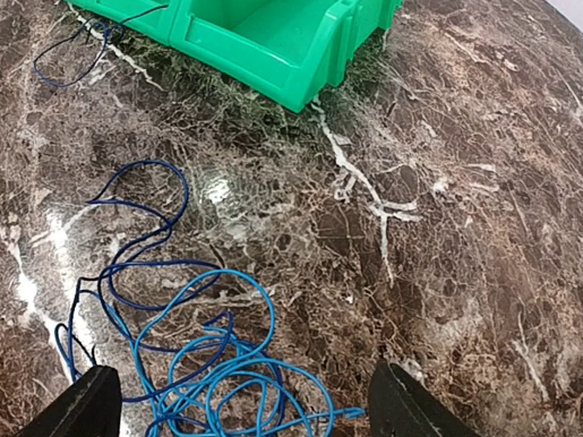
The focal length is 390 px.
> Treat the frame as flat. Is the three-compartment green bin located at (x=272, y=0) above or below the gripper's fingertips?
above
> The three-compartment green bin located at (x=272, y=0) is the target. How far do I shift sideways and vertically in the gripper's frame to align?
right: 2.6 cm / up: 10.5 cm
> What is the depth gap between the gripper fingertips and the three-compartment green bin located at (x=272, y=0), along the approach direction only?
around 31.8 cm
